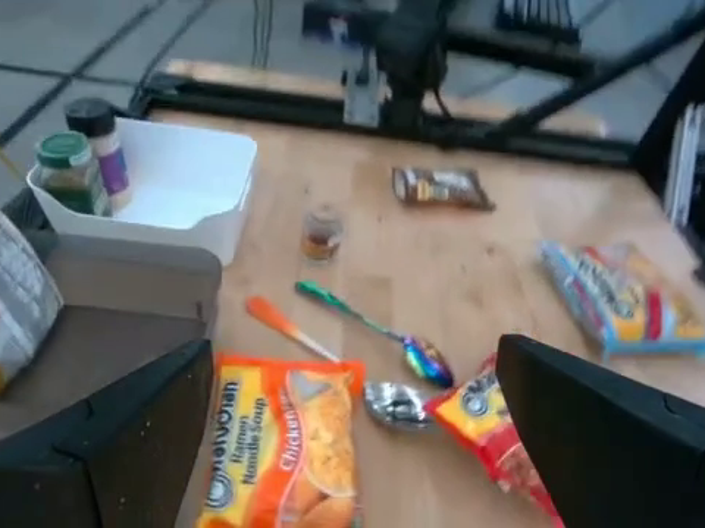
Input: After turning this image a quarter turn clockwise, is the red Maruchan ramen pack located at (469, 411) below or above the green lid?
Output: Below.
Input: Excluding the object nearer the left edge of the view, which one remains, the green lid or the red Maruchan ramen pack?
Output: The red Maruchan ramen pack.
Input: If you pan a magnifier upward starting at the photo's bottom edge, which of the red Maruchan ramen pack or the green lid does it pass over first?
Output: The red Maruchan ramen pack.
